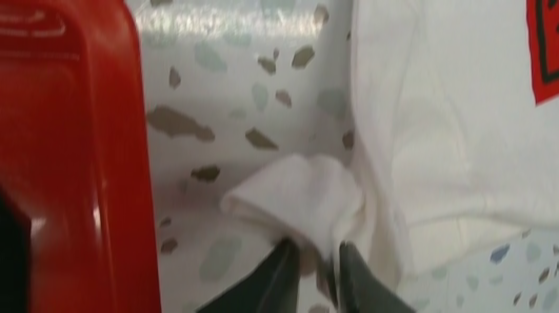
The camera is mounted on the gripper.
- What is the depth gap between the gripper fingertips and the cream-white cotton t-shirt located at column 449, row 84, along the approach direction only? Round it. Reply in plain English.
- Only counting the approach direction, the cream-white cotton t-shirt located at column 449, row 84 is forward of the fingertip plane by 13 cm.
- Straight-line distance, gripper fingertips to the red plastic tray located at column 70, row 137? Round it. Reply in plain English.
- The straight-line distance between the gripper tips and the red plastic tray located at column 70, row 137 is 11 cm.
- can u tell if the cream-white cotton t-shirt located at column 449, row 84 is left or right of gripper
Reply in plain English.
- The lateral correction needed for the cream-white cotton t-shirt located at column 449, row 84 is to the right.
